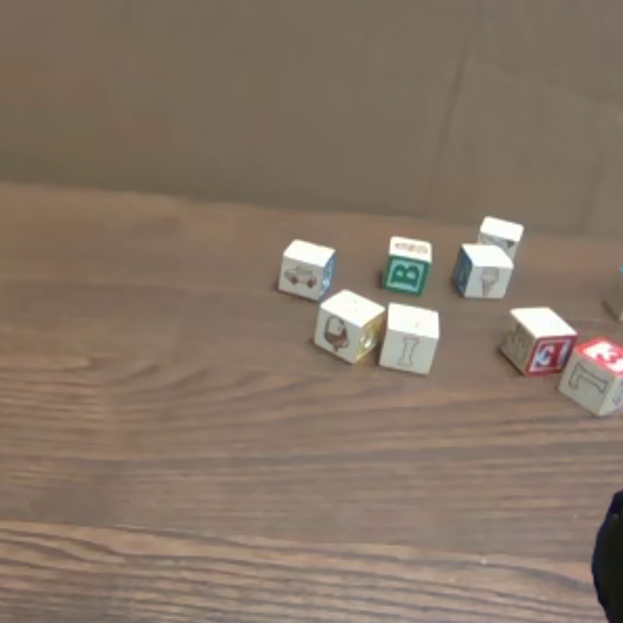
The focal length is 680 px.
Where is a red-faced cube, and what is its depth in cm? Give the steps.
Position in the image: (600, 376)
Endpoints: (585, 406), (616, 344)
Size in the image = √((616 - 585)² + (406 - 344)²) = 69 px
Physical size ≈ 4.1 cm
Distance = focal length · physical size / size in the image = 680 · 4.1 / 69 = 40.4 cm
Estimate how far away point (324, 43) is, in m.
0.546
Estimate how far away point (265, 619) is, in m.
0.266
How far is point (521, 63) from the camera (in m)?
0.551
